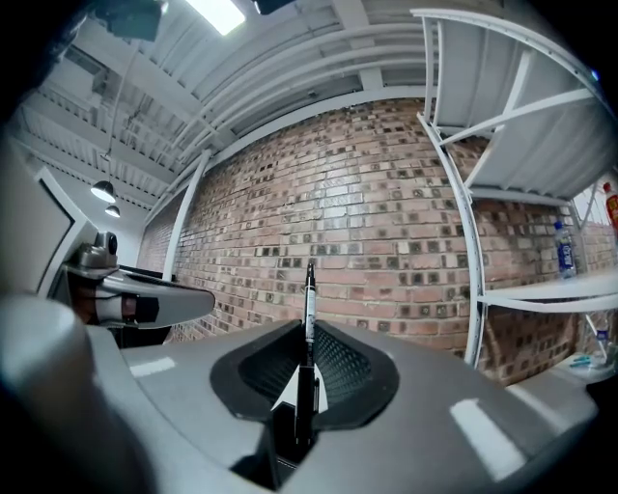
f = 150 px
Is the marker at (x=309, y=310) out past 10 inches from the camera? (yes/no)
No

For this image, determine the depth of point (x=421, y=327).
Roughly 424 millimetres

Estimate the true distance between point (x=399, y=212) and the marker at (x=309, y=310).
Roughly 626 millimetres

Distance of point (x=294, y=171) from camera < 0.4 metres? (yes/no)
No

